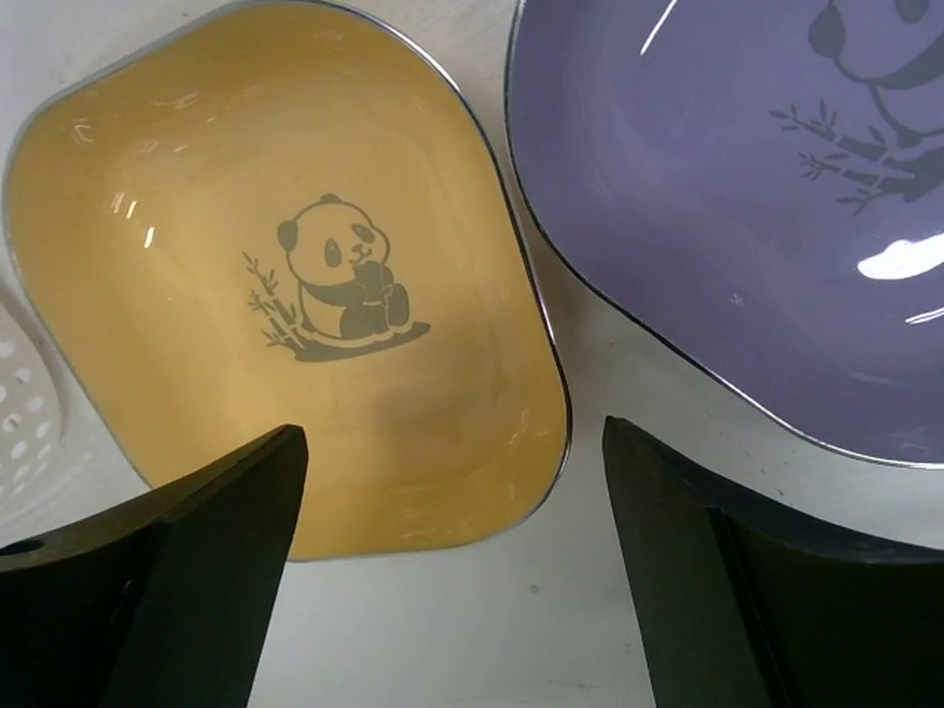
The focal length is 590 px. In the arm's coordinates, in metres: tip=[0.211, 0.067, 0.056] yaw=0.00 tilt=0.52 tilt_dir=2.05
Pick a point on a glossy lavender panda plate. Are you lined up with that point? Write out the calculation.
Glossy lavender panda plate: at (729, 161)
Spot straight below the gripper: (485, 380)
Gap right in the picture ≈ 0.060 m
Gap up in the picture ≈ 0.064 m
Picture right, in the arm's axes = (cos(yaw), sin(yaw)) = (cos(0.00), sin(0.00)) = (1.000, 0.000)
Picture up, in the arm's axes = (-sin(yaw), cos(yaw)) = (0.000, 1.000)
Move = gap right · picture right + gap up · picture up = 0.060 · (1.000, 0.000) + 0.064 · (0.000, 1.000) = (0.060, 0.064) m
Target = tip + move = (0.211, 0.067) + (0.060, 0.064) = (0.271, 0.131) m
Length of the move = √(0.060² + 0.064²) = 0.088 m
Lined up (within 0.02 m)? 0.088 ≥ 0.02, so no
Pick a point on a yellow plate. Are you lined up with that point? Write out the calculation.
Yellow plate: at (263, 236)
Spot straight below the gripper: (485, 380)
Gap right in the picture ≈ -0.068 m
Gap up in the picture ≈ 0.042 m
Picture right, in the arm's axes = (cos(yaw), sin(yaw)) = (cos(0.00), sin(0.00)) = (1.000, 0.000)
Picture up, in the arm's axes = (-sin(yaw), cos(yaw)) = (0.000, 1.000)
Move = gap right · picture right + gap up · picture up = -0.068 · (1.000, 0.000) + 0.042 · (0.000, 1.000) = (-0.068, 0.042) m
Target = tip + move = (0.211, 0.067) + (-0.068, 0.042) = (0.143, 0.109) m
Length of the move = √((-0.068)² + 0.042²) = 0.080 m
Lined up (within 0.02 m)? 0.080 ≥ 0.02, so no
